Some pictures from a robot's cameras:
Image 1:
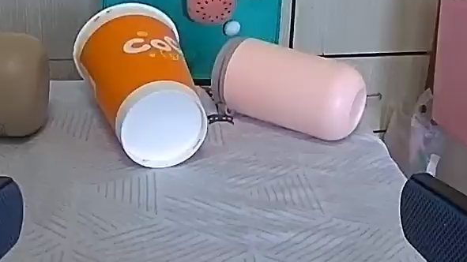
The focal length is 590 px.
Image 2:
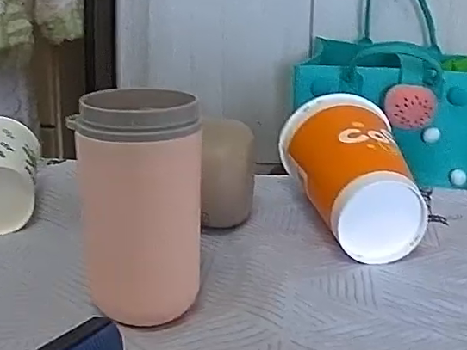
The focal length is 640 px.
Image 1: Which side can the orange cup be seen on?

Left

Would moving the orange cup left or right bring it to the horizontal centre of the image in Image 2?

Left

